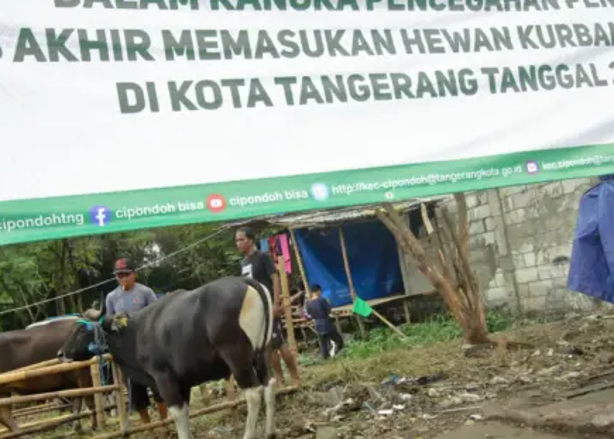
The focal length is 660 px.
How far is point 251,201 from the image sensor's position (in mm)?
2155

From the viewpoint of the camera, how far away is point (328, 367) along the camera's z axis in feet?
31.1

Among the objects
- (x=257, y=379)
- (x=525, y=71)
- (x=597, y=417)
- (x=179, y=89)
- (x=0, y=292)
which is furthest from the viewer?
(x=0, y=292)

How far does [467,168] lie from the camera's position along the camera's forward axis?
97.9 inches

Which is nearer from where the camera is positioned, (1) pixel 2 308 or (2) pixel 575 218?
(2) pixel 575 218

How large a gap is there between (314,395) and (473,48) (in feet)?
17.3

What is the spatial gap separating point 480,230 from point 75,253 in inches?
534

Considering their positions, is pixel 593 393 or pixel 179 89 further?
pixel 593 393

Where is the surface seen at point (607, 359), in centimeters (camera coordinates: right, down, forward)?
(333, 155, 738)

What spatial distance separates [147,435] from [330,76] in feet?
17.1

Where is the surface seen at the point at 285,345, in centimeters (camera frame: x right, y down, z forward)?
(-25, 147, 761)

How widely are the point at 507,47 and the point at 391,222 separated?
730 centimetres

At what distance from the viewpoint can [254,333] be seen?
5.46 metres

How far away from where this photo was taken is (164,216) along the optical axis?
6.68 feet

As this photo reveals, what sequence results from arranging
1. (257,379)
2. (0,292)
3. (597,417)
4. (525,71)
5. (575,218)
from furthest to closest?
(0,292)
(575,218)
(257,379)
(597,417)
(525,71)

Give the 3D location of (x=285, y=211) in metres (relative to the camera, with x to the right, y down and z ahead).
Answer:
(-0.07, -0.03, 2.21)

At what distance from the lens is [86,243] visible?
69.7 feet

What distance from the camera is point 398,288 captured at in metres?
14.9

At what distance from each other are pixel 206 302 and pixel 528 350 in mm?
4935

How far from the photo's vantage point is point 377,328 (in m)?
14.1

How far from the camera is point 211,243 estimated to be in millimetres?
20937

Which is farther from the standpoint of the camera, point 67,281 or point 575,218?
point 67,281

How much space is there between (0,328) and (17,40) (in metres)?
21.3
